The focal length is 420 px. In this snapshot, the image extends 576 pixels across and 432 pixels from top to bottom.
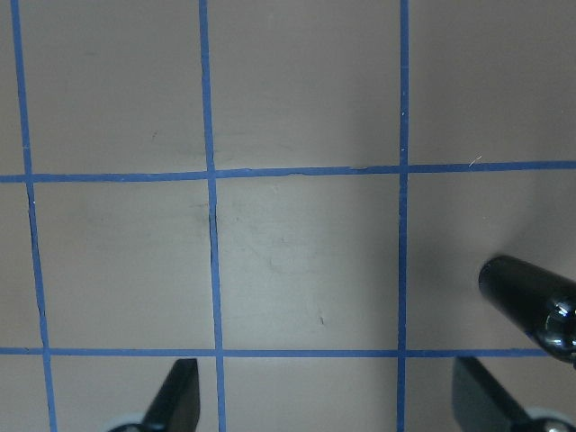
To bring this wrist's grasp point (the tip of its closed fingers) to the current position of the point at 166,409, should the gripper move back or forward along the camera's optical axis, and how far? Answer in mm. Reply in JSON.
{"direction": "back", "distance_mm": 47}

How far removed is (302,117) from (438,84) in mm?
167

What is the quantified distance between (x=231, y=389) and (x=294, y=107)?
38.0 centimetres

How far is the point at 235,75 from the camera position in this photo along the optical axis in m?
0.511

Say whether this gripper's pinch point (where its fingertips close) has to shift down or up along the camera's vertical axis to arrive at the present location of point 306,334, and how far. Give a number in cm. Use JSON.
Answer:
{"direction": "down", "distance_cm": 9.8}

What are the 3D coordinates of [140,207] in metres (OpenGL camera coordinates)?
(-0.196, 0.010, -0.539)

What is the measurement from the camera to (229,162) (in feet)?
1.723

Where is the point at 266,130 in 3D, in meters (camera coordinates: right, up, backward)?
(-0.031, 0.105, -0.518)

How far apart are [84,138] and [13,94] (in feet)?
0.349

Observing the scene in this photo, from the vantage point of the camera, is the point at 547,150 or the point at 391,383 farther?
the point at 391,383

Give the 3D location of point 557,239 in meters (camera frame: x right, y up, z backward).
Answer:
(0.328, -0.030, -0.513)

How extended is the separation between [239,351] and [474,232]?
339 mm

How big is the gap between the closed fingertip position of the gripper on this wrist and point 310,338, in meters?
0.400

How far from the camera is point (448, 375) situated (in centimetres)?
54.1

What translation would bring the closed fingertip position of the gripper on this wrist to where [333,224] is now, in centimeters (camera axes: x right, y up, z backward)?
(4.1, 4.7, -36.6)

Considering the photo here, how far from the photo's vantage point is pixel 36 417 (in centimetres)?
58.5

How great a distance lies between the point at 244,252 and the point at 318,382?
0.654 feet

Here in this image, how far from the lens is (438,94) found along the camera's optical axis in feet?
1.642

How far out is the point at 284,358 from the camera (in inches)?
21.74

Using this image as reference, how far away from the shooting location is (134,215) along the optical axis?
0.541m

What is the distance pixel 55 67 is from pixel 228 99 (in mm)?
224

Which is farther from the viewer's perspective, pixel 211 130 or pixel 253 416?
pixel 253 416

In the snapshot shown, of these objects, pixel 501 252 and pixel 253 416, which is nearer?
pixel 501 252

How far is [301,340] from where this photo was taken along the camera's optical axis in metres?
0.548

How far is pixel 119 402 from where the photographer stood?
574mm
